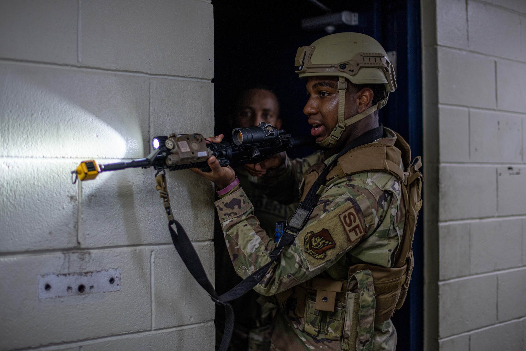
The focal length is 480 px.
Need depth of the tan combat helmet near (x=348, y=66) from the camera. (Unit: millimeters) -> ~1343 mm
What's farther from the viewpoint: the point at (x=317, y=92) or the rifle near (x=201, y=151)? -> The point at (x=317, y=92)
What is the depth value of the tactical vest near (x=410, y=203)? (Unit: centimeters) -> ~131.6 cm
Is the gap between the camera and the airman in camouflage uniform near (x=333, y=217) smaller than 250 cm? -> Yep
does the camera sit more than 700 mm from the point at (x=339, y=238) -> Yep
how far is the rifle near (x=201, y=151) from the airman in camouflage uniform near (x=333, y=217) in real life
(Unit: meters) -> ~0.363 m
